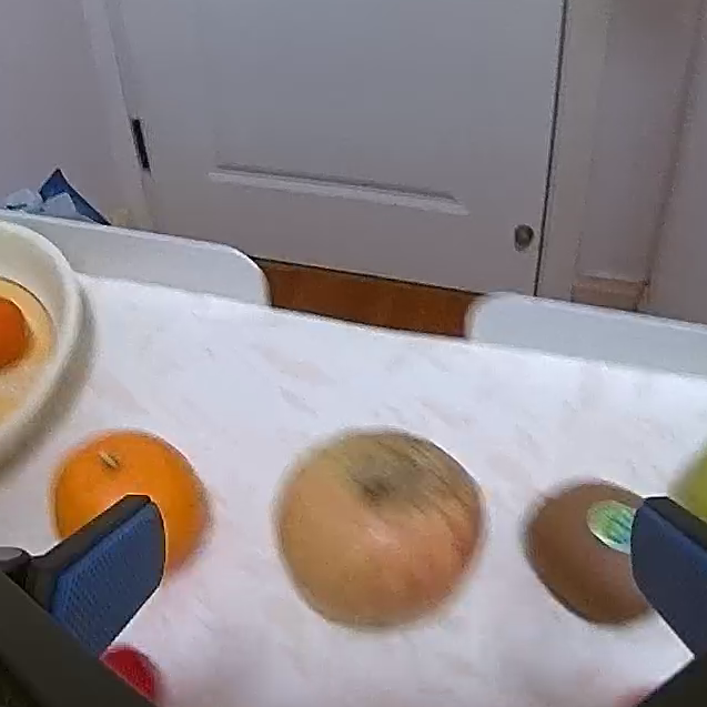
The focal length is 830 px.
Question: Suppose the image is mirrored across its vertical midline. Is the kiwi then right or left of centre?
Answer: Left.

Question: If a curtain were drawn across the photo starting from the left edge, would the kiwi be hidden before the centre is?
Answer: No.

